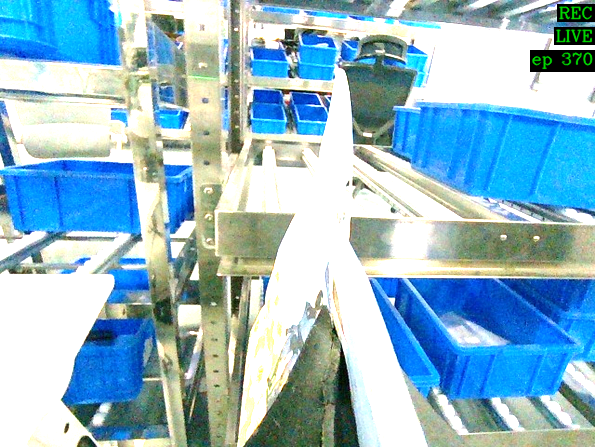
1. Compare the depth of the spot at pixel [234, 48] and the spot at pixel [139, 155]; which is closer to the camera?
Going with the spot at pixel [139, 155].
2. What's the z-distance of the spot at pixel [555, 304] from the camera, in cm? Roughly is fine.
Approximately 100cm.
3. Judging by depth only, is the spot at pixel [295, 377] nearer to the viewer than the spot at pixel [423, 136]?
yes
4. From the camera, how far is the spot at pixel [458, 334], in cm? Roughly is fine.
117cm or so.
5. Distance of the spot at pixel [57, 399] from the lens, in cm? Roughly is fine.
Its depth is about 50cm.
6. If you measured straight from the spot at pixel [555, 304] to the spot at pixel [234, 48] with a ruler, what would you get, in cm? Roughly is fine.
About 121cm.
